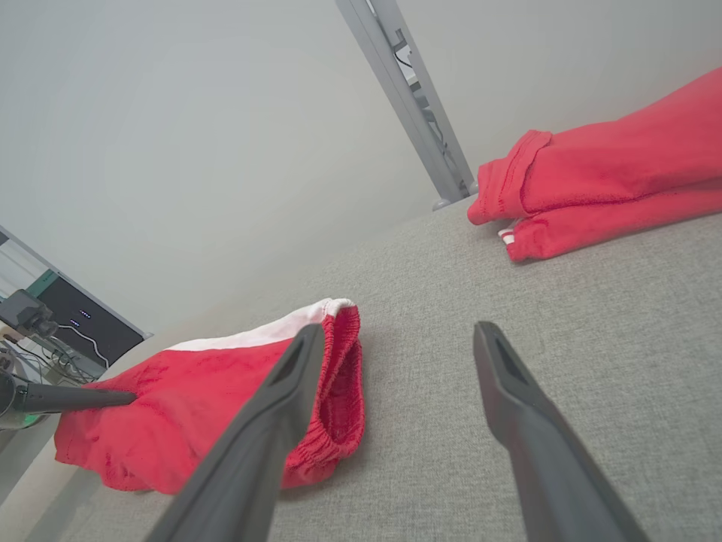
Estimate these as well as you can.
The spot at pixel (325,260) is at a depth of 455 mm.
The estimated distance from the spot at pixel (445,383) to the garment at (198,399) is 199 mm.
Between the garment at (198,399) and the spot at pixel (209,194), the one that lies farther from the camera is the spot at pixel (209,194).
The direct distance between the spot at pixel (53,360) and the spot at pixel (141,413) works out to 1590 mm.
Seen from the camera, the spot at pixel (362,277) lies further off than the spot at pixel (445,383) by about 155 mm.
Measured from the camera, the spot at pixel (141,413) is 314 mm away.
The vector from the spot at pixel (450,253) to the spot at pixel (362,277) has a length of 93 mm.
